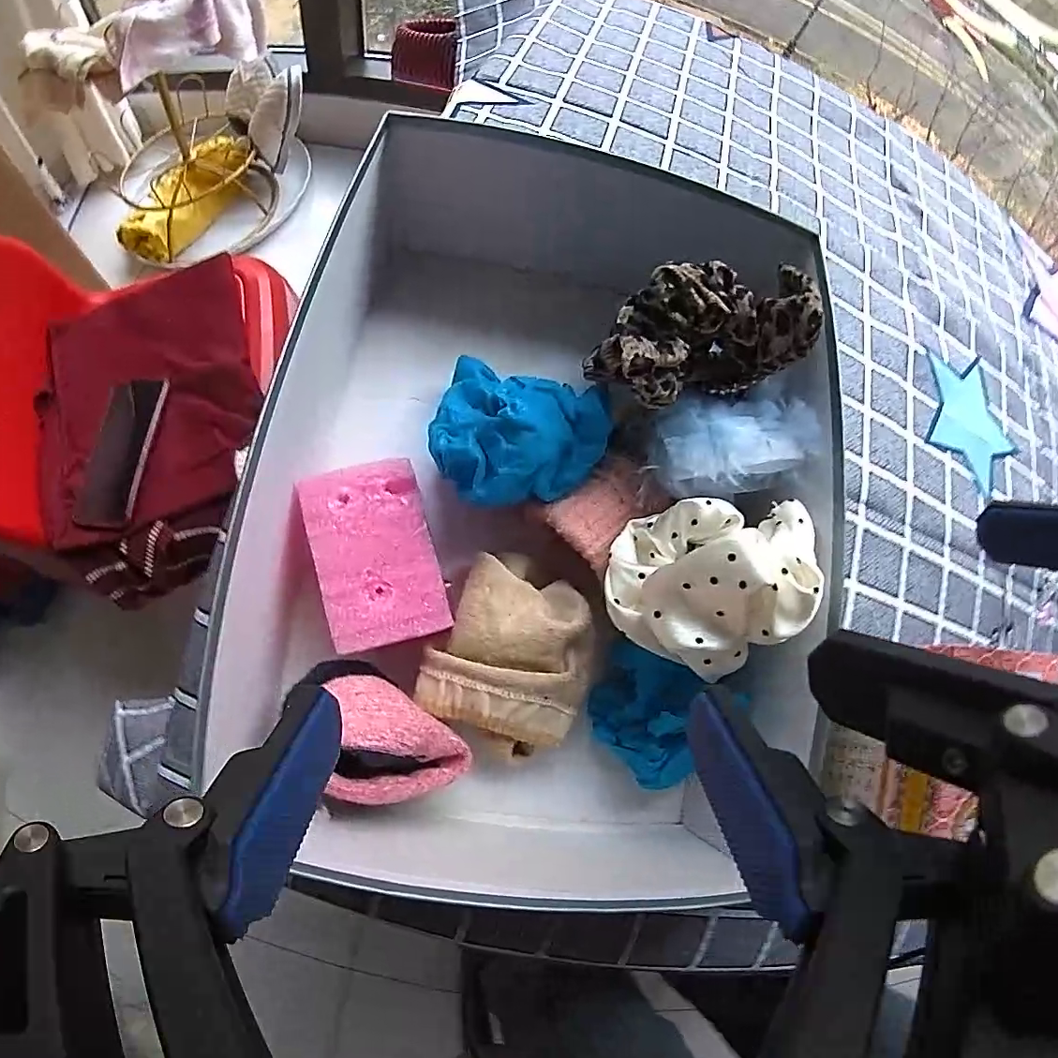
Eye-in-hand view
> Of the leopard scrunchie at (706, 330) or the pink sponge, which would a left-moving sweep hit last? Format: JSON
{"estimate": "the pink sponge"}
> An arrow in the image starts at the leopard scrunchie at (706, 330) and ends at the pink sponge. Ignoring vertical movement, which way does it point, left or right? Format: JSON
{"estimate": "left"}
